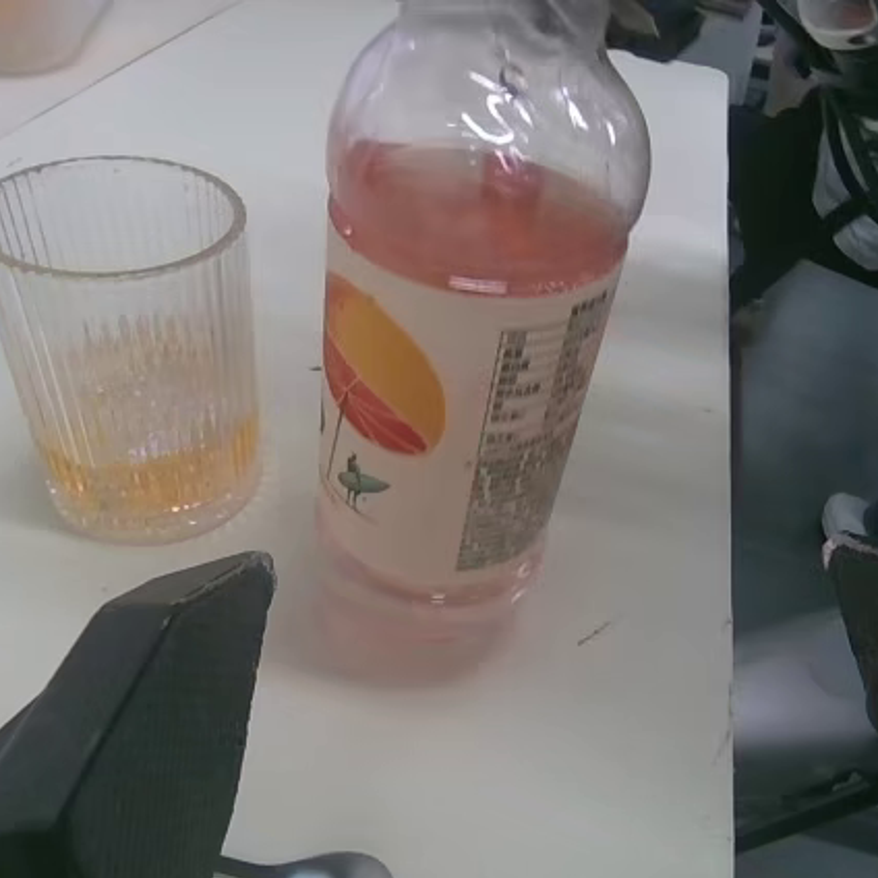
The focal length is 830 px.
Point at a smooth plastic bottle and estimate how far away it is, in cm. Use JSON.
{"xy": [489, 139], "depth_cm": 14.8}
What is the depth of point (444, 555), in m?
0.193
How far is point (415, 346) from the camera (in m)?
0.159
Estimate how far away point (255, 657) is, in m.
0.095
